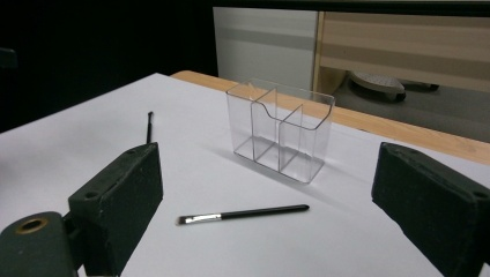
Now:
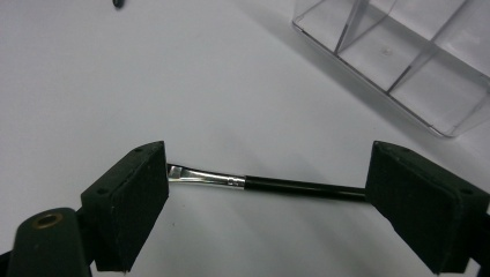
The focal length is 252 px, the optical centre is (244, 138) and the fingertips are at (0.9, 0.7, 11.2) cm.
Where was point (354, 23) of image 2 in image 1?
[257, 146]
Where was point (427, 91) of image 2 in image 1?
[296, 168]
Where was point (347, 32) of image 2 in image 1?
[255, 150]
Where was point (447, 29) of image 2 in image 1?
[301, 144]
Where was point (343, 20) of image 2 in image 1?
[252, 146]
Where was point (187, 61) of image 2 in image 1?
[185, 175]
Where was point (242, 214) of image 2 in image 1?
[222, 232]
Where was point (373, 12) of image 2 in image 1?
[267, 141]
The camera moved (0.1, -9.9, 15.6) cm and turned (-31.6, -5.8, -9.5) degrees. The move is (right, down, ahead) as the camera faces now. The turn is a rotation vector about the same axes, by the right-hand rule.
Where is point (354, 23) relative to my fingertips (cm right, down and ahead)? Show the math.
Same point in image 1: (257, 146)
Lens distortion: small
Corrected for the turn = (257, 146) rotated by (31.6, 5.8, 9.5) degrees = (299, -1)
Shift in x = 299 − 354 = -55 px
Pixels from centre = 299 − 244 = 55 px
Depth = (focal length × move right − pixels from centre × move ahead) ÷ shift = (252 × 0.1 − 55 × 15.6) ÷ (-55) = (25.2 − 858) ÷ (-55) = -832.8 ÷ (-55) = 15.1 cm
Right of the camera = (x − centre x) × depth ÷ focal length = (354 − 244) × 15.1 ÷ 252 = 6.6 cm
Down from the camera = (y − centre y) × depth ÷ focal length = (23 − 138) × 15.1 ÷ 252 = -6.9 cm
From the fingertips = (right, down, depth) − fingertips = (6.6, -6.9, 15.1) − (0.9, 0.7, 11.2) = (5.7, -7.6, 3.9) cm
Between the fingers? no
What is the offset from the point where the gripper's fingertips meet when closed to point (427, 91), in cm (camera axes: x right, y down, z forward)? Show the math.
Same point in image 1: (296, 168)
Lens distortion: small
Corrected for the turn = (296, 168) rotated by (31.6, 5.8, 9.5) degrees = (336, 33)
Shift in x = 336 − 427 = -91 px
Pixels from centre = 336 − 244 = 92 px
Depth = (focal length × move right − pixels from centre × move ahead) ÷ shift = (252 × 0.1 − 92 × 15.6) ÷ (-91) = (25.2 − 1435.2) ÷ (-91) = -1410 ÷ (-91) = 15.5 cm
Right of the camera = (x − centre x) × depth ÷ focal length = (427 − 244) × 15.5 ÷ 252 = 11.3 cm
Down from the camera = (y − centre y) × depth ÷ focal length = (91 − 138) × 15.5 ÷ 252 = -2.9 cm
From the fingertips = (right, down, depth) − fingertips = (11.3, -2.9, 15.5) − (0.9, 0.7, 11.2) = (10.4, -3.6, 4.3) cm
Between the fingers? no
